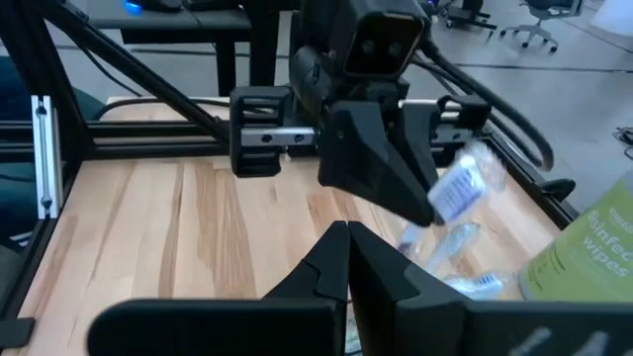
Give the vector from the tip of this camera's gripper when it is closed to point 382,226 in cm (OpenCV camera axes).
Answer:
(8.5, 5.1, 35.6)

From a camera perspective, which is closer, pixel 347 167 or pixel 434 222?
pixel 434 222

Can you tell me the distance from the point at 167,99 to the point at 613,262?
54.7 cm

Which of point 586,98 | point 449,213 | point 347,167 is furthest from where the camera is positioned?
point 586,98

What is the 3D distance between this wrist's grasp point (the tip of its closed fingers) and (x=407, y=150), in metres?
0.09

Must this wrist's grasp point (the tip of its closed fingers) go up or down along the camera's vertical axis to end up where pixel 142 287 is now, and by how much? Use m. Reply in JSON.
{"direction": "down", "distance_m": 0.101}

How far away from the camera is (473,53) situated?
3611 millimetres

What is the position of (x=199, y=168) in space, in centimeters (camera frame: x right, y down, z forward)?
(-18.2, -1.6, 49.7)

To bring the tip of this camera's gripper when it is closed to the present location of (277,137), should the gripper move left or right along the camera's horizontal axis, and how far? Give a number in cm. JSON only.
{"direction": "left", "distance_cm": 3.4}

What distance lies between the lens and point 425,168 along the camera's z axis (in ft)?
0.57

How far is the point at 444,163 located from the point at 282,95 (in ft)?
0.47

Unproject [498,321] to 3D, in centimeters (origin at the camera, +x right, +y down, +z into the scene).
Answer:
(2.0, 1.5, 3.4)

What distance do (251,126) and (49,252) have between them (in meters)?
0.34

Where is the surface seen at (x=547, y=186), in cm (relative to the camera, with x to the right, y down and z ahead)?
(39.6, 1.3, 54.4)

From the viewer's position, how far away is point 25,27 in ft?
1.12

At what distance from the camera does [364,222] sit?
46.9 centimetres

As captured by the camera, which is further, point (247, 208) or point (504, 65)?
point (504, 65)

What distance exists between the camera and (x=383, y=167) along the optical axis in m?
0.17

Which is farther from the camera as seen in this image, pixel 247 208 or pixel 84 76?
pixel 84 76

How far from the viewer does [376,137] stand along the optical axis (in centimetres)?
18.1

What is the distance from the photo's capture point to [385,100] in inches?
8.34

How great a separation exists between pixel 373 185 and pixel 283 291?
0.430 ft

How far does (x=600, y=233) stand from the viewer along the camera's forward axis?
0.32 m

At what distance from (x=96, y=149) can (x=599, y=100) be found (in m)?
4.26

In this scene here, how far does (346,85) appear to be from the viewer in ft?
0.67

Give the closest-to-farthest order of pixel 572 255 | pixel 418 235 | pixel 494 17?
pixel 418 235 < pixel 572 255 < pixel 494 17

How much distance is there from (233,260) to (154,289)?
0.09 m
